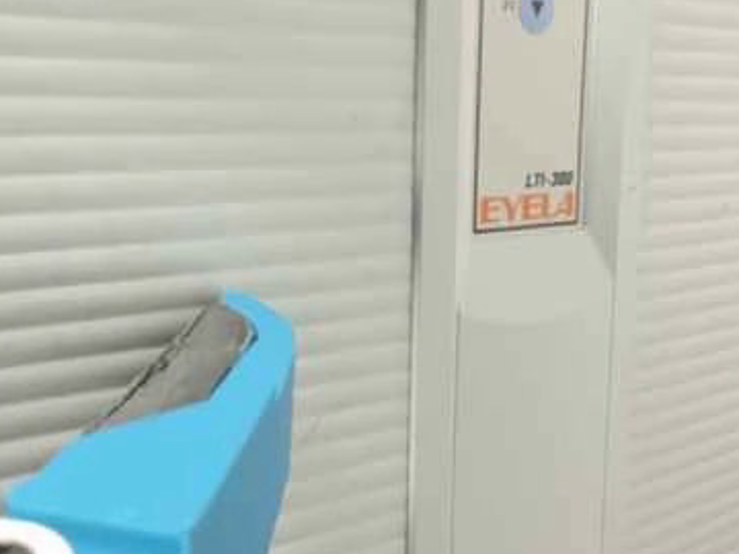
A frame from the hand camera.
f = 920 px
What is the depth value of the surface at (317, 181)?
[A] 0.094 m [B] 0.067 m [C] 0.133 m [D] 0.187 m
[C] 0.133 m
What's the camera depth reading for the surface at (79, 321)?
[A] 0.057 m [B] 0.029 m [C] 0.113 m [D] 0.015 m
[C] 0.113 m
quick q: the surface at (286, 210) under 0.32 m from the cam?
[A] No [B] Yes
[B] Yes
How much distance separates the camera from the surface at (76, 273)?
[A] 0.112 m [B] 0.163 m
[A] 0.112 m
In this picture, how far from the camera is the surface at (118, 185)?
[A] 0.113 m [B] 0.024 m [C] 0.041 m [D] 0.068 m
[A] 0.113 m
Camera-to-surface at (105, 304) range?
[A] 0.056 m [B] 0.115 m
[B] 0.115 m
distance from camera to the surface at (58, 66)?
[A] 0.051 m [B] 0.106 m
[B] 0.106 m
